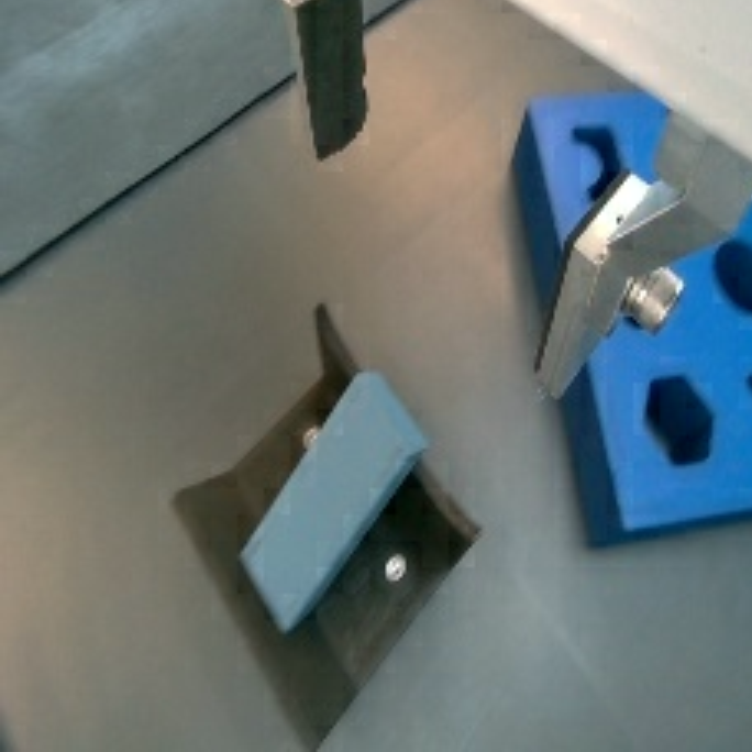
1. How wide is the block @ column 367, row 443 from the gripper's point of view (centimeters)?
Roughly 4.4 centimeters.
